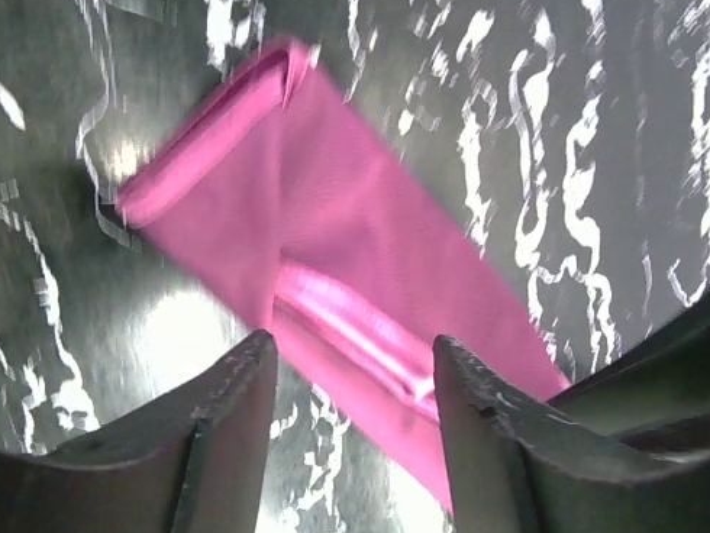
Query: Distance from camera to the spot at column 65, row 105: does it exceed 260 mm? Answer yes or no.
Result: No
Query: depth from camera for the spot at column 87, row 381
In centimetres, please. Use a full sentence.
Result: The camera sees the spot at column 87, row 381 at a depth of 19.5 cm.
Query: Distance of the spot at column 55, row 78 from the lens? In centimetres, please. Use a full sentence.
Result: The spot at column 55, row 78 is at a depth of 17.2 cm.
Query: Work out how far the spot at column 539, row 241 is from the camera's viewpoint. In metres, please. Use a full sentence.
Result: The distance between the lens and the spot at column 539, row 241 is 0.298 m.
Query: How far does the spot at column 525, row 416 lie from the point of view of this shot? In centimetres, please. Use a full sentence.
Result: The spot at column 525, row 416 sits 8.9 cm from the camera.
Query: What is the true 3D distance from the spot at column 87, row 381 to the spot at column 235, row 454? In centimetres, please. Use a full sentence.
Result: Between the spot at column 87, row 381 and the spot at column 235, row 454, the distance is 11.9 cm.
